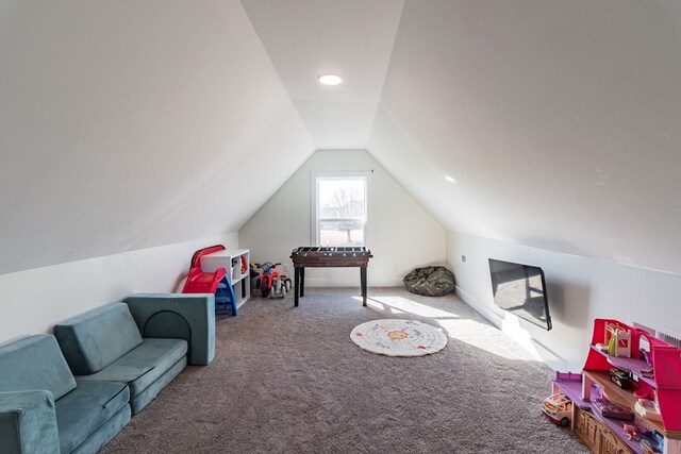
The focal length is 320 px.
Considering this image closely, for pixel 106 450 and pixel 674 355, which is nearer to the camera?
pixel 674 355

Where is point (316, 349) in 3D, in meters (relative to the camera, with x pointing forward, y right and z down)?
(3.24, -0.24, 1.24)

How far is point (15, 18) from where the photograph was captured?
100 centimetres

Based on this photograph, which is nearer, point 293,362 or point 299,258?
point 293,362

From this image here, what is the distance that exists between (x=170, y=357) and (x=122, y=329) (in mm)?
455

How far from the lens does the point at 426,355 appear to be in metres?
3.07

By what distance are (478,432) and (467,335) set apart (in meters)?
1.66

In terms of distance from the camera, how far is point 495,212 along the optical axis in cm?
309

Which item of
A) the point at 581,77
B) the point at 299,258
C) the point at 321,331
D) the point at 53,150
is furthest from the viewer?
the point at 299,258

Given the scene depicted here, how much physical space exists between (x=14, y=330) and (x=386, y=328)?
3.16m

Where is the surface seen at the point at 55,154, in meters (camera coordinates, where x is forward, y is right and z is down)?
(1.53, -1.36, -0.35)

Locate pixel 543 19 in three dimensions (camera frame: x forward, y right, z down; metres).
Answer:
(1.12, 0.71, -0.73)

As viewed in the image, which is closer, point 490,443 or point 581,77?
point 581,77

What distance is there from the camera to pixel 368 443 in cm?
192

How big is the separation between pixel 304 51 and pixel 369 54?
0.45 meters

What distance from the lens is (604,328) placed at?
1.93 m

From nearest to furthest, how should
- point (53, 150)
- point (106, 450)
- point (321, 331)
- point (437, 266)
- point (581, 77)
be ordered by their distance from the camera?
point (581, 77) < point (53, 150) < point (106, 450) < point (321, 331) < point (437, 266)

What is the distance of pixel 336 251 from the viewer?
15.8 ft

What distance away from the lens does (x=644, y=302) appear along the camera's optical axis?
1925 mm

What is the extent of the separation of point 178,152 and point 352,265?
2820mm

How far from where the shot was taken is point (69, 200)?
1866mm

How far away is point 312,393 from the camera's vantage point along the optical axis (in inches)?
96.3

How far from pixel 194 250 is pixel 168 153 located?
231 cm
